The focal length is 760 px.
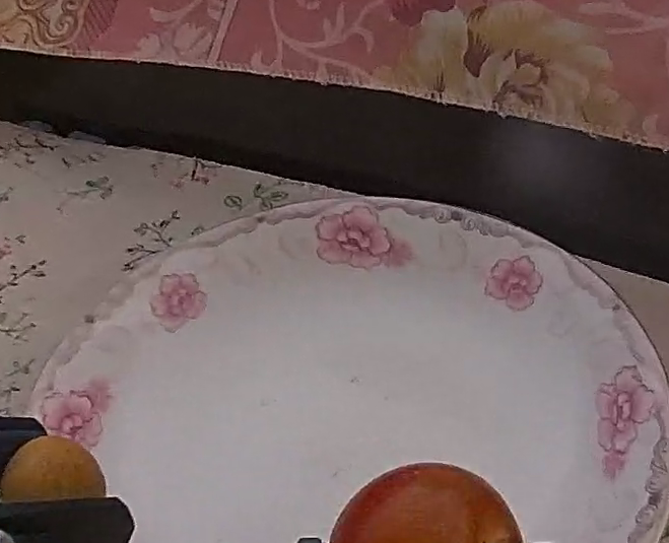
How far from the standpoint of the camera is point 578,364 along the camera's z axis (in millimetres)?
211

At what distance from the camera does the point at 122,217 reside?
33.1 centimetres

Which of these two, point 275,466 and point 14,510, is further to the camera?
point 275,466

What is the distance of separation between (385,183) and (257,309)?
88mm

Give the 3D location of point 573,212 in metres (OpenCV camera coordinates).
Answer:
(0.087, -0.023, 0.270)

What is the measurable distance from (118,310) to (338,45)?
0.441ft

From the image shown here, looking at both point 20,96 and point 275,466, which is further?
point 20,96

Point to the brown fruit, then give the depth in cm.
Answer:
[56, 472], 15.9 cm

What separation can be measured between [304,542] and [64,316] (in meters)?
0.19

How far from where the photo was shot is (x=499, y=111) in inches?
10.41

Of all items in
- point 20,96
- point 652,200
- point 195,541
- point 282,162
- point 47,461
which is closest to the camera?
point 47,461

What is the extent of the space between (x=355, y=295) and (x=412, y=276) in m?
0.02

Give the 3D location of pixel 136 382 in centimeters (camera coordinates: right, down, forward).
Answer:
(-6.3, 3.3, 23.2)

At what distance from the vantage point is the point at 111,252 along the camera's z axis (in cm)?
31.2

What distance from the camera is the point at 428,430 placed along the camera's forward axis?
0.708 feet

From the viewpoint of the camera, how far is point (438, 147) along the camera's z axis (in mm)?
289

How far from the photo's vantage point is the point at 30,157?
384 millimetres

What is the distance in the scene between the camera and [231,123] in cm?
34.0
